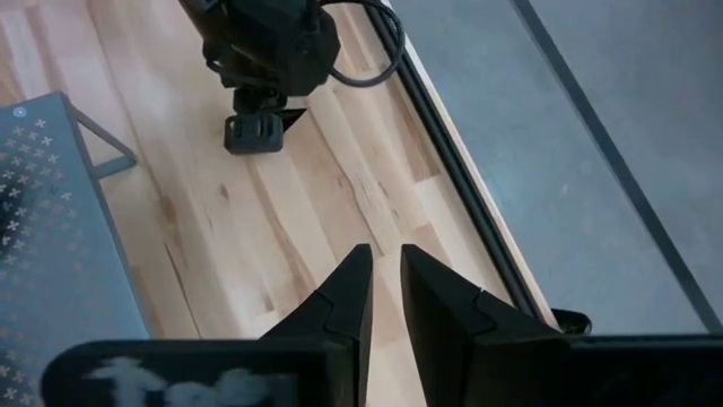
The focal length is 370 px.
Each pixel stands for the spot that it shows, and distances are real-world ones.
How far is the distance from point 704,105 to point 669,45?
0.330m

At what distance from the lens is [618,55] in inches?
66.71

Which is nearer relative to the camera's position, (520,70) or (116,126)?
(116,126)

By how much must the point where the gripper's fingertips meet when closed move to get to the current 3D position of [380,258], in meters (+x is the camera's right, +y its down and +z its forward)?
(0.015, 0.053, 0.349)

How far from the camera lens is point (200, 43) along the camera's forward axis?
0.489 meters

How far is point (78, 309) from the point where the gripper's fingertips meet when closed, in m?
0.272

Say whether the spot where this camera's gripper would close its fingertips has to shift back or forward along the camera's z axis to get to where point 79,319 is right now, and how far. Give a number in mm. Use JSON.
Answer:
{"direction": "forward", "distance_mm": 154}

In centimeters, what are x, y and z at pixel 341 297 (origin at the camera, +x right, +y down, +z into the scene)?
(-0.3, 1.9, 7.1)

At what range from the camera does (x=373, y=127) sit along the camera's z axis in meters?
0.497

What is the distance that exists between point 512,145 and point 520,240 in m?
0.391

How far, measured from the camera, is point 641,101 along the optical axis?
5.405 ft

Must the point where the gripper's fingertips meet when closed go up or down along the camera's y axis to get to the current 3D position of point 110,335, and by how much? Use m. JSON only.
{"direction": "down", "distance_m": 0.079}

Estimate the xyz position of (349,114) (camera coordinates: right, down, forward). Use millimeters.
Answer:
(-13, -116, 496)

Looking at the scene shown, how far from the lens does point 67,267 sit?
0.269 meters

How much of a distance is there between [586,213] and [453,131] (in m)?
1.255

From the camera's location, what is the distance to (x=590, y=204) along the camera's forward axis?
148.2cm

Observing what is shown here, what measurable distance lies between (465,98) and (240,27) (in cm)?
139.7

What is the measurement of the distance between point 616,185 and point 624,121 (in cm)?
31.7

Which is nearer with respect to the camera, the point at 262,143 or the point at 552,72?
the point at 262,143

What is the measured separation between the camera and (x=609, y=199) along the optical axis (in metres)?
1.500

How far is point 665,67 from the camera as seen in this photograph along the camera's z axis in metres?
1.715

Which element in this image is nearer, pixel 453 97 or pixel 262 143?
pixel 262 143

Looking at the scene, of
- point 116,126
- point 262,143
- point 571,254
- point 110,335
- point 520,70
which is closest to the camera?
point 110,335

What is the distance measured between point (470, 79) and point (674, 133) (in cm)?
97.3

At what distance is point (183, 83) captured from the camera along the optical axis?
472 millimetres

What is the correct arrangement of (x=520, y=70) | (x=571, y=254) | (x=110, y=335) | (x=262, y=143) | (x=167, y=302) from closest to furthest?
(x=110, y=335)
(x=262, y=143)
(x=167, y=302)
(x=571, y=254)
(x=520, y=70)

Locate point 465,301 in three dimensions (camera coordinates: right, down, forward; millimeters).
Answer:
(21, 19, 71)
